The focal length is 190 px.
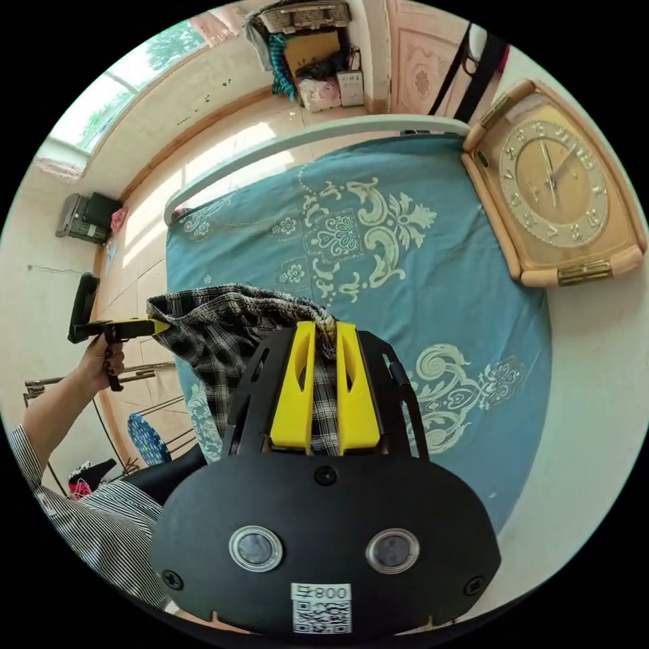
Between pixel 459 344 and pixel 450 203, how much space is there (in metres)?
0.260

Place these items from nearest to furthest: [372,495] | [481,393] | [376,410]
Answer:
[372,495], [376,410], [481,393]

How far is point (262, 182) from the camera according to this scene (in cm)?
32.7

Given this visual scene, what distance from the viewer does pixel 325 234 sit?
311 millimetres

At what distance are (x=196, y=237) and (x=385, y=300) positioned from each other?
0.445m

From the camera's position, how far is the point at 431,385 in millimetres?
282

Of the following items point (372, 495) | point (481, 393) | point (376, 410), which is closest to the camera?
point (372, 495)

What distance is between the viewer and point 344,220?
30.3 cm

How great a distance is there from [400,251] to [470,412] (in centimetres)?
31.3

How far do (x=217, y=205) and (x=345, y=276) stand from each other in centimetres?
35.5

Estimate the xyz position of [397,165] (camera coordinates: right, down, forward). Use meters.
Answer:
(0.143, -0.322, 0.273)

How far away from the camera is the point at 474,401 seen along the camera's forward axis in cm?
26.2

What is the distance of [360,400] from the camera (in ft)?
0.237

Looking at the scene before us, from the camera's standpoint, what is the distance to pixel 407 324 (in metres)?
0.290

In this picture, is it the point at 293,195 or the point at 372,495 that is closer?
the point at 372,495

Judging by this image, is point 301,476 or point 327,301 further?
point 327,301

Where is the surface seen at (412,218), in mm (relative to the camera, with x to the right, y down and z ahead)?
(154, -195, 278)

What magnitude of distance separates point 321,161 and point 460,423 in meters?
0.579

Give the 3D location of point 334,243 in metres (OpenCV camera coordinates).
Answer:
(0.018, -0.148, 0.309)

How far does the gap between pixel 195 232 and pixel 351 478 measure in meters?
0.529

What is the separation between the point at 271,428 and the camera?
62mm

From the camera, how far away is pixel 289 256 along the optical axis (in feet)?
1.065

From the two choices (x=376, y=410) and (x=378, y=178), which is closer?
(x=376, y=410)
